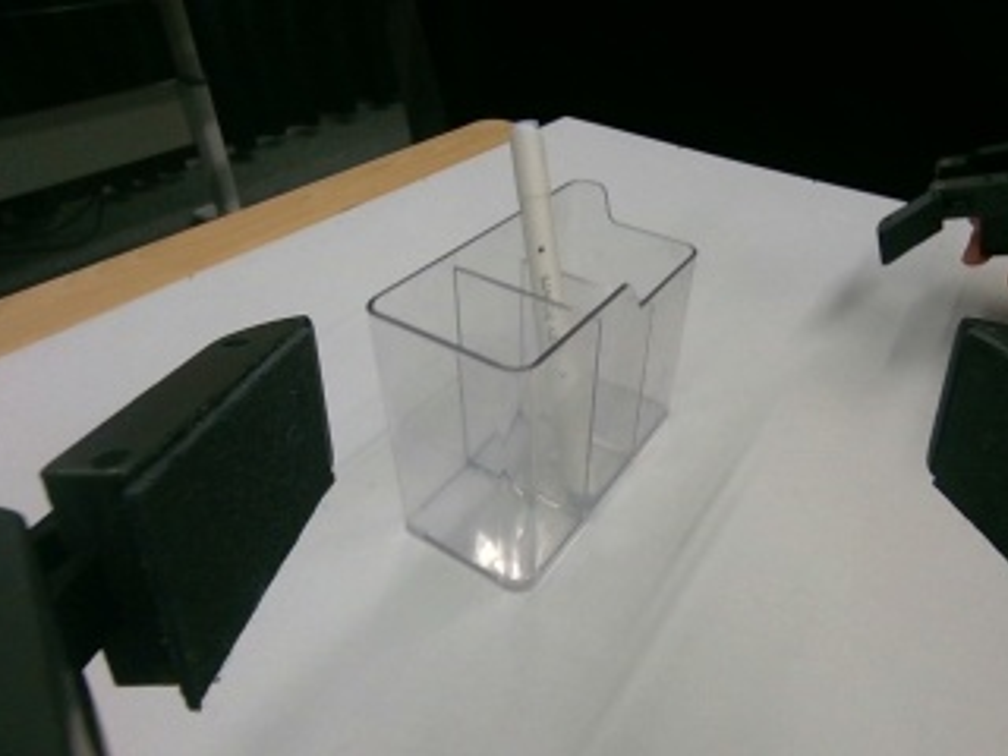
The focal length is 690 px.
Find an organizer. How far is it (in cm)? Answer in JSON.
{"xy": [527, 414], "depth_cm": 19.7}
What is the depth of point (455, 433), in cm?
21.6
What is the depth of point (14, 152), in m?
1.450
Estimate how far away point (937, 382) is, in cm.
36.0
